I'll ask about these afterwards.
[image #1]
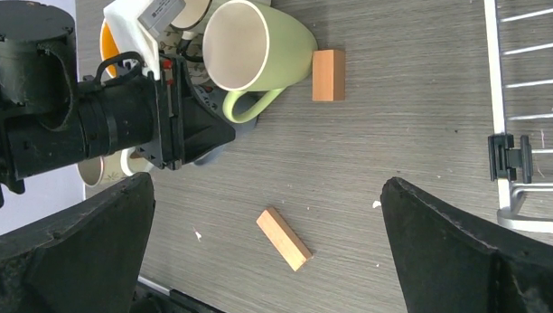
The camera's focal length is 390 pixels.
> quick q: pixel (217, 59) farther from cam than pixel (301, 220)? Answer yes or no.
No
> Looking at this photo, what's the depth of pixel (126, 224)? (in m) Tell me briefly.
Close to 0.123 m.
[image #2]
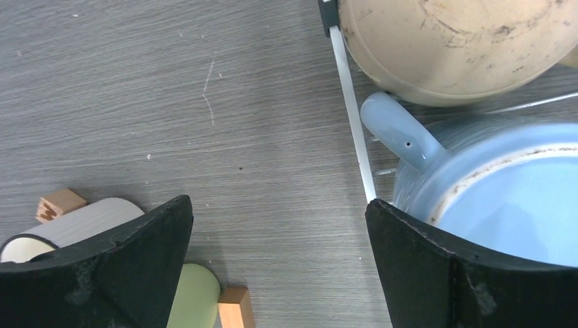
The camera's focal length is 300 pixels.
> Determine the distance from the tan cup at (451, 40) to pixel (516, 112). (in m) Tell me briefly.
Close to 0.159 m.
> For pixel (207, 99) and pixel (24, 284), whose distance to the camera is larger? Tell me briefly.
Pixel (207, 99) is the more distant one.
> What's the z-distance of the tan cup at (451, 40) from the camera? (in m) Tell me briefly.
It's roughly 0.102 m from the lens.
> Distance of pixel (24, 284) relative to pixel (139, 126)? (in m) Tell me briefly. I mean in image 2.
They're about 0.262 m apart.
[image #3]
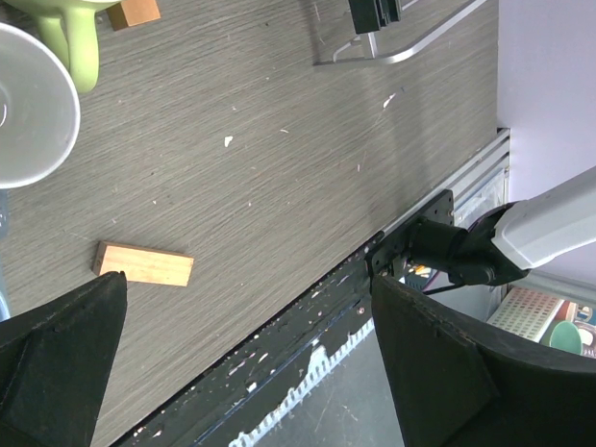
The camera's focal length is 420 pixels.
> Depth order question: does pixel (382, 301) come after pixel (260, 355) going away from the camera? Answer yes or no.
No
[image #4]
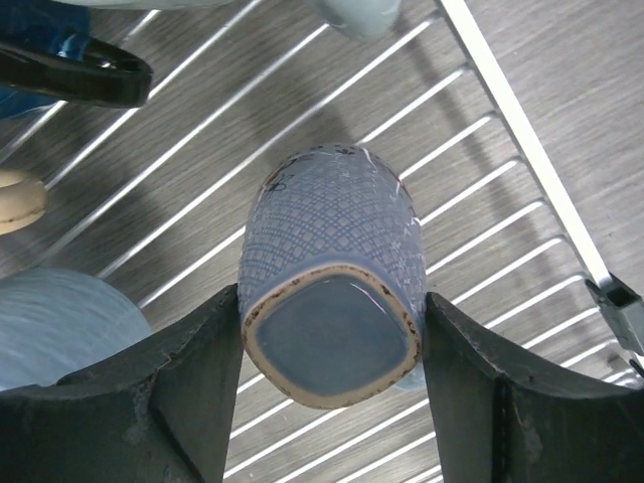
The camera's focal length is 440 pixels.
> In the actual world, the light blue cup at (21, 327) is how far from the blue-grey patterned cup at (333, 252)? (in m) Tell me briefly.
About 0.128 m, straight-line.
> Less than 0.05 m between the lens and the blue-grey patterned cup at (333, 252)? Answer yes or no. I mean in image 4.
No
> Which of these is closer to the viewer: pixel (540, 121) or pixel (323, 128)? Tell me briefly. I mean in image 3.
Pixel (323, 128), it seems.
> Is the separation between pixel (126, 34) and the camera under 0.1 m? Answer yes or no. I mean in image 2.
No
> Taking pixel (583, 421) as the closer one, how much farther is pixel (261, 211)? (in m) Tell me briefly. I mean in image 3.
by 0.338 m
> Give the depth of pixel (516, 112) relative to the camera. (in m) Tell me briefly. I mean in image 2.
The depth is 0.218 m.
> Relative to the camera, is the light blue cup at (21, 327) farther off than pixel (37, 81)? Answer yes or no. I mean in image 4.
Yes
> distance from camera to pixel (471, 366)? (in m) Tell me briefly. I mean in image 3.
That's 0.084 m.
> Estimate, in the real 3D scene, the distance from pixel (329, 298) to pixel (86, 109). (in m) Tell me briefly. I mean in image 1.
Close to 0.319 m.
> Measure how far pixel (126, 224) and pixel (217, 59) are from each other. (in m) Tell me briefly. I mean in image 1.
It comes to 0.278 m.
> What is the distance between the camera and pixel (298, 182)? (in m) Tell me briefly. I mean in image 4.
I'd estimate 0.140 m.
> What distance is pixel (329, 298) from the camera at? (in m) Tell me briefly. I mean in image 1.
0.442 m.
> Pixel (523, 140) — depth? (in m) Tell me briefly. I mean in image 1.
0.237 m.
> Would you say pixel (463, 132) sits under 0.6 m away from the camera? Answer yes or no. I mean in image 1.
Yes
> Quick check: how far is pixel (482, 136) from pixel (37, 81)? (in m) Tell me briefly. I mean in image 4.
Roughly 0.199 m in a straight line.
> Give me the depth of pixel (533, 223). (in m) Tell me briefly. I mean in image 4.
0.250 m.
